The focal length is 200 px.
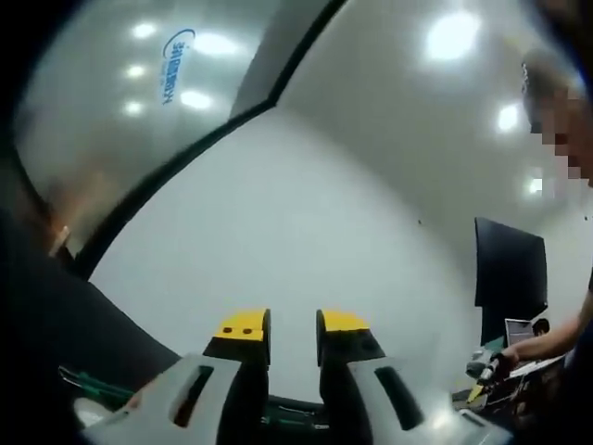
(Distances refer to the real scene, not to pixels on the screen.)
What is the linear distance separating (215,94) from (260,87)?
49.1 centimetres

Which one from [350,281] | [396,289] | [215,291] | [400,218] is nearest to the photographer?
[215,291]

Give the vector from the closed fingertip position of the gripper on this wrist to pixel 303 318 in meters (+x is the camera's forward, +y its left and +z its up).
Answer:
(0.577, -0.016, -0.326)

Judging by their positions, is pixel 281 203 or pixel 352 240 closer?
pixel 281 203

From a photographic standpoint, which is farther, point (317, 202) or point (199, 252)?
point (317, 202)

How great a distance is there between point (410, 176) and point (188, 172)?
5.200 ft

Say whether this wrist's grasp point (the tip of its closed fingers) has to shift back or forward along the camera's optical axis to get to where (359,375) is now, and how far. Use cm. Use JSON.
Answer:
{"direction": "back", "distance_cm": 7.6}

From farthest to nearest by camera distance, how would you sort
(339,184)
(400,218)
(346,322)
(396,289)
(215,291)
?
(400,218), (339,184), (396,289), (215,291), (346,322)

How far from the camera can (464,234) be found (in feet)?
5.138

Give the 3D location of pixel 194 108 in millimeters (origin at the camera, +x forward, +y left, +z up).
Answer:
(581, 406, 433)

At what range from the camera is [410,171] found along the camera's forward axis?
1.400m

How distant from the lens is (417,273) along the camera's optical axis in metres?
1.254

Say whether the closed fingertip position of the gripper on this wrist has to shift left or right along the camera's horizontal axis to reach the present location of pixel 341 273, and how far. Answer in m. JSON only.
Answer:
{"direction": "right", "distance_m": 0.201}

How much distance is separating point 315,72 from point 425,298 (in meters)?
1.847

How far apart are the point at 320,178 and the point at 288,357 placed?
3.162ft

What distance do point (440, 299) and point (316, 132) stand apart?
1.772 m

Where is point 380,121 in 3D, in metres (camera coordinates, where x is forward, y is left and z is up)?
(1.216, -0.588, 0.730)

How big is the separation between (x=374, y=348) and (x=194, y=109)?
837mm

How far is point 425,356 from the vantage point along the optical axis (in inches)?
35.73

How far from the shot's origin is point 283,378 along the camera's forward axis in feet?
1.771

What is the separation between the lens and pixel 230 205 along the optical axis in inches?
30.71

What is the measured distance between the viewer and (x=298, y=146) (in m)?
1.226

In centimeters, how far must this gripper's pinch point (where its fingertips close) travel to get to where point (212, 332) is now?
57.5

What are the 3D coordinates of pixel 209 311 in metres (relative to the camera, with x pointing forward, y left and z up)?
(0.551, 0.297, -0.297)

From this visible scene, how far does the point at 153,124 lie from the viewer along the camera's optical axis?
43.0 cm

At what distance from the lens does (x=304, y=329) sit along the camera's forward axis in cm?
68.0
